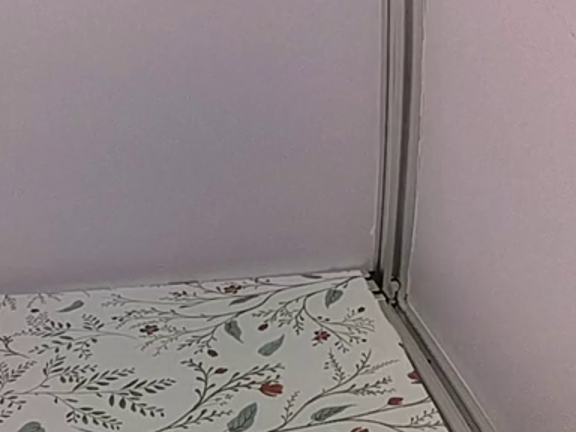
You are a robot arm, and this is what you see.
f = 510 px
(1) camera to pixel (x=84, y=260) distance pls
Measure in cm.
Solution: roughly 48.4 centimeters
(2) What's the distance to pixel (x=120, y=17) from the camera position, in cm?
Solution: roughly 41.2 centimeters
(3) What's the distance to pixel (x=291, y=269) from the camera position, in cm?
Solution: roughly 52.5 centimeters
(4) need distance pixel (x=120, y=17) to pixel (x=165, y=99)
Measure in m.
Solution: roughly 0.086 meters
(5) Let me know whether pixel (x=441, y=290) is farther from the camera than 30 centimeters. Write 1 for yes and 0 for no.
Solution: 1
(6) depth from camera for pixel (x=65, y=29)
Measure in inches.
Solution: roughly 16.0 inches
